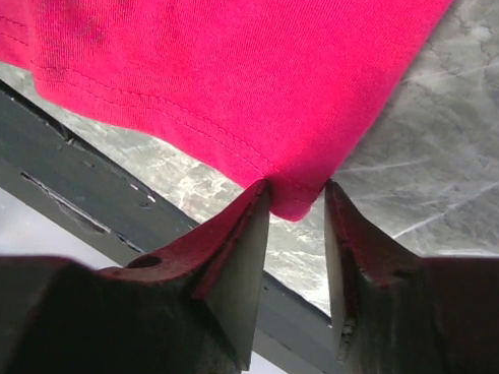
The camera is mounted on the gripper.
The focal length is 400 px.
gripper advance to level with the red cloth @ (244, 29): 1.8 cm.
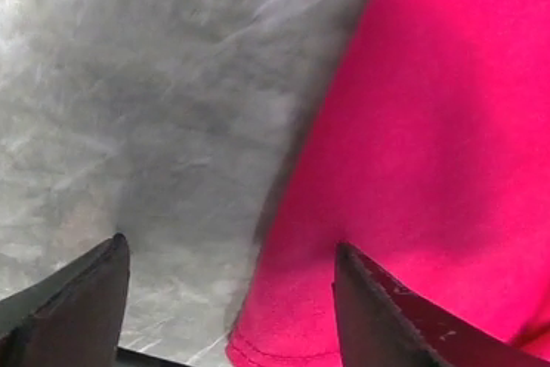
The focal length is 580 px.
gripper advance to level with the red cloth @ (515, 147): 1.2 cm.
